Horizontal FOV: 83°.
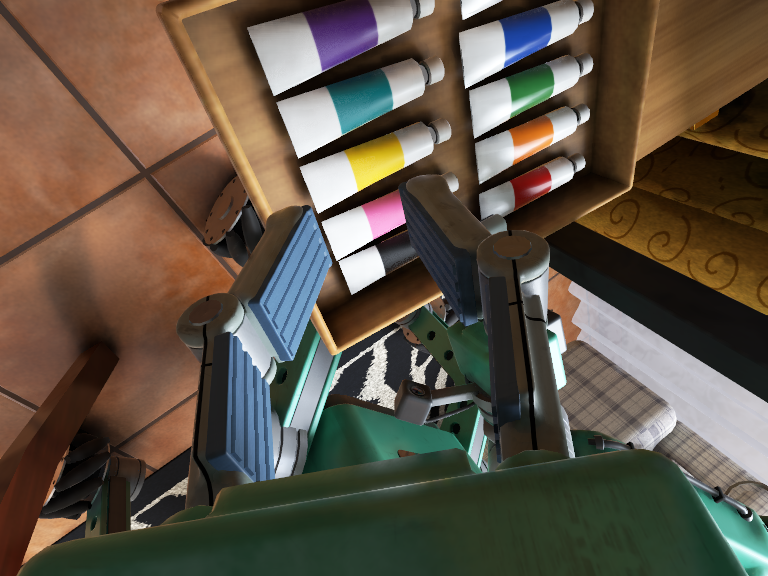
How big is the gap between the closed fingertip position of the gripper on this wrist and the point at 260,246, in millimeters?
29

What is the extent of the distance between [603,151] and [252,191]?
0.823ft

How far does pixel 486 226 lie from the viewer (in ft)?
0.843

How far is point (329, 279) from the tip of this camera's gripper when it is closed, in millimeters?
141

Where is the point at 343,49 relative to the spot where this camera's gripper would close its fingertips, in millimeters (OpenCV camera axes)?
(-12, -91, 62)

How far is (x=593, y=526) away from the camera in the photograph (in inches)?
1.47

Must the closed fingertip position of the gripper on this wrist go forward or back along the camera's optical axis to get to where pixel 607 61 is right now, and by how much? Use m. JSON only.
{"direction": "forward", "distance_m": 0.143}

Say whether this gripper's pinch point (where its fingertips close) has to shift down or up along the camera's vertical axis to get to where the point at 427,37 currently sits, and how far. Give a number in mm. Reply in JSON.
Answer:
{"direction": "up", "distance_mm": 113}

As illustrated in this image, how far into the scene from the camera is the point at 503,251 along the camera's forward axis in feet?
0.293

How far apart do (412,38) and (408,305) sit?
0.144 m

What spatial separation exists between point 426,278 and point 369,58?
5.16 inches

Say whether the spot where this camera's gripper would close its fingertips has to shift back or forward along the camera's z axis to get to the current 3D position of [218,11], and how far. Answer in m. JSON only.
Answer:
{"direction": "forward", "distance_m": 0.047}

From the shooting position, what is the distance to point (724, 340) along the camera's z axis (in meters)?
0.236

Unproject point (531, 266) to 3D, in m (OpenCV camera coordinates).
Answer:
(0.029, -0.004, 0.085)

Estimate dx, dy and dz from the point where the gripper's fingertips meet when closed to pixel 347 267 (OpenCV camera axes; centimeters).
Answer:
(-1.6, 0.1, 12.7)

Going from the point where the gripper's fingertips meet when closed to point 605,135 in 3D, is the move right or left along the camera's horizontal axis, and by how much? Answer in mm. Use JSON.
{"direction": "right", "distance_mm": 159}

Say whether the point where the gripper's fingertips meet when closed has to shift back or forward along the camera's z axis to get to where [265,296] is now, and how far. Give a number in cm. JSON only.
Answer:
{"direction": "back", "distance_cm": 2.6}

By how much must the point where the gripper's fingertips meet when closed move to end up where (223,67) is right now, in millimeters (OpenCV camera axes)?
(-63, -81, 57)

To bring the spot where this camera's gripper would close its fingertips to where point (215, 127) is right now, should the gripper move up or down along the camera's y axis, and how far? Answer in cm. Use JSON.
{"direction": "up", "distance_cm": 5.4}

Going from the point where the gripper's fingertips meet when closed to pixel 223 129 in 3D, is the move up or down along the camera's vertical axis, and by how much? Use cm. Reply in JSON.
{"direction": "up", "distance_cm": 4.8}
